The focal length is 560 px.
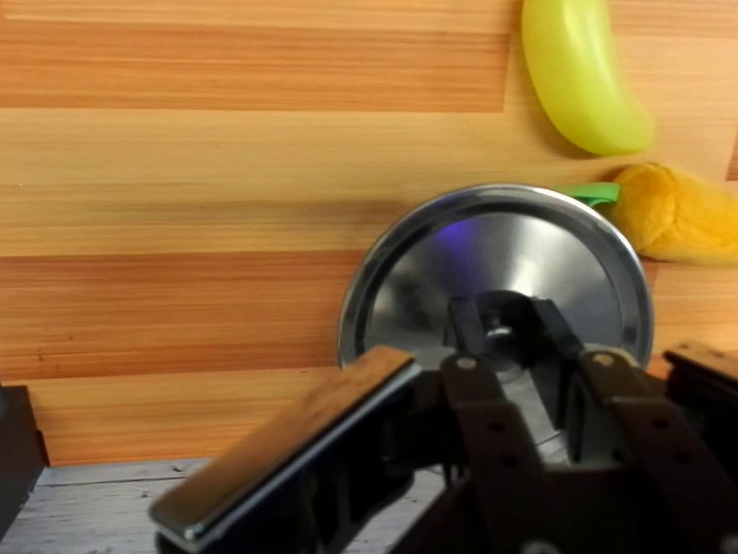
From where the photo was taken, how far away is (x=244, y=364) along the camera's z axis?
0.278 metres

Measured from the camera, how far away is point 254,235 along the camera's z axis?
25.2 centimetres

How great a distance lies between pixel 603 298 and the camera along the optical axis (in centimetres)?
18.1

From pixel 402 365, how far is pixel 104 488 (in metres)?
0.227

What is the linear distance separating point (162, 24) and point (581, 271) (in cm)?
17.7

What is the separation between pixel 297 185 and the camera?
0.244 meters

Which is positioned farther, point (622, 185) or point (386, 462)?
point (622, 185)

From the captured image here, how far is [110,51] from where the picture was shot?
22.0cm

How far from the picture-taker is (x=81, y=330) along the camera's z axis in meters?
0.267

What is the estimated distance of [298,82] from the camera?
227mm

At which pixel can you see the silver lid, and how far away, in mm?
(505, 246), 176 mm

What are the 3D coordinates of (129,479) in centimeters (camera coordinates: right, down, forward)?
(-11.6, 9.9, 28.7)

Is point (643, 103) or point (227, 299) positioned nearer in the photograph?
point (643, 103)

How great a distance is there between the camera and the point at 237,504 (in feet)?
0.281

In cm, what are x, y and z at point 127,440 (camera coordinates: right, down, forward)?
(-11.9, 8.1, 29.0)

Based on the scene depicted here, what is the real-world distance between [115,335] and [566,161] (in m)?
0.219

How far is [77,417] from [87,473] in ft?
0.100

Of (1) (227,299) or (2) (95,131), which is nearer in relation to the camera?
(2) (95,131)
